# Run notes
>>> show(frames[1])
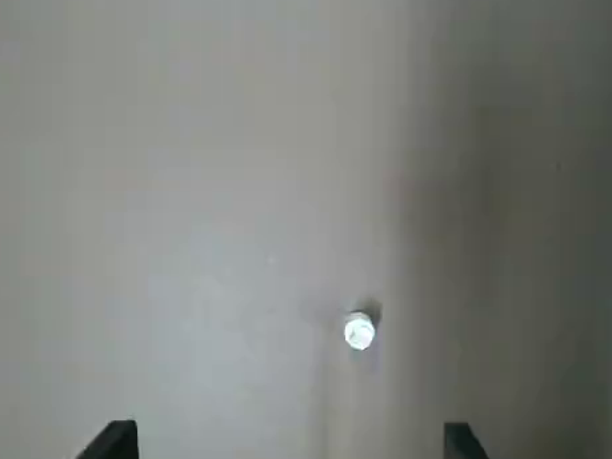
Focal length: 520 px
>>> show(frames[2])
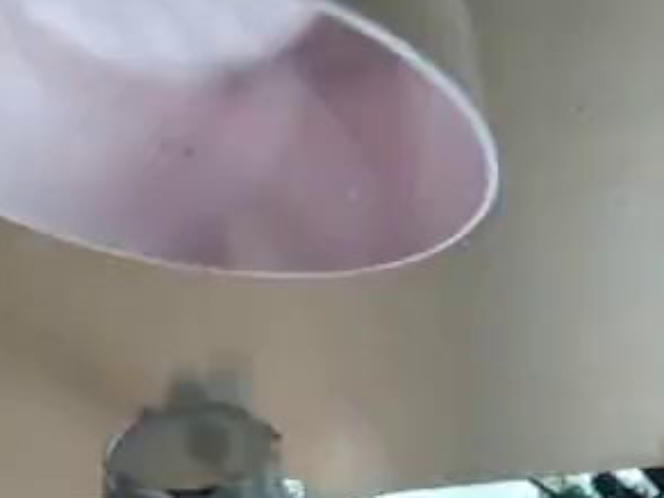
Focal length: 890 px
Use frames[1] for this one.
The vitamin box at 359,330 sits 558 mm from the camera.
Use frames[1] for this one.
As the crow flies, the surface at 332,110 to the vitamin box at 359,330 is 251 mm.
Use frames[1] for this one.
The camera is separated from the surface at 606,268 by 593 mm.
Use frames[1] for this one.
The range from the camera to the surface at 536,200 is 594 mm.
